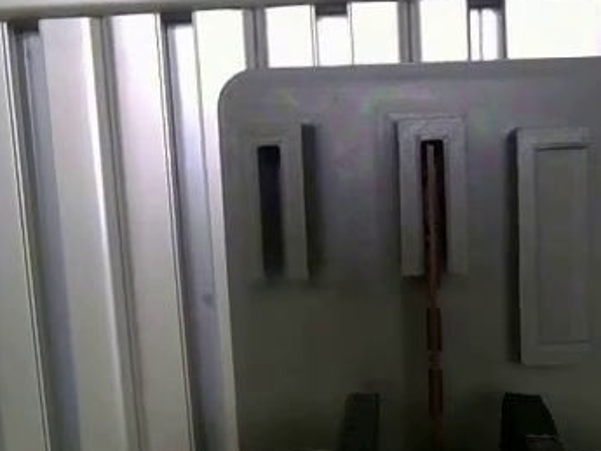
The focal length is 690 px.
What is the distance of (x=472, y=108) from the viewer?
166mm

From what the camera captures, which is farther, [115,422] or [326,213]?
[115,422]

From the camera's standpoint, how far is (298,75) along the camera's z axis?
17.1 cm

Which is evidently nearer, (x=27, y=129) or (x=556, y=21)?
(x=556, y=21)

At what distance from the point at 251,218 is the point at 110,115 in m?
0.056

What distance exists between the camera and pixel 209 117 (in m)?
0.184

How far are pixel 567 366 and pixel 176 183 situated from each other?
0.113 m

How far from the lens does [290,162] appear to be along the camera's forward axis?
0.152m

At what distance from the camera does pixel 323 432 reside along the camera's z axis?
18.1 cm

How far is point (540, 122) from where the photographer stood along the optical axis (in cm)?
16.4

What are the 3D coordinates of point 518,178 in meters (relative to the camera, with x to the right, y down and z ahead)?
(0.052, -0.011, 0.161)

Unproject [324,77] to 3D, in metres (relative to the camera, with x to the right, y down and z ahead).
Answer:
(0.006, -0.036, 0.170)

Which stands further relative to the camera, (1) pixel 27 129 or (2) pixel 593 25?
(1) pixel 27 129

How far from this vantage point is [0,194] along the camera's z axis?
0.633 ft

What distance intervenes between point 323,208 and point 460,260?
3.7 centimetres

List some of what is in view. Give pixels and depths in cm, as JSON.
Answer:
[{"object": "grey slotted holder", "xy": [319, 383], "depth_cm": 17.9}]

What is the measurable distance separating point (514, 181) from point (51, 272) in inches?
4.92

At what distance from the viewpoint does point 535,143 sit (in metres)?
0.158
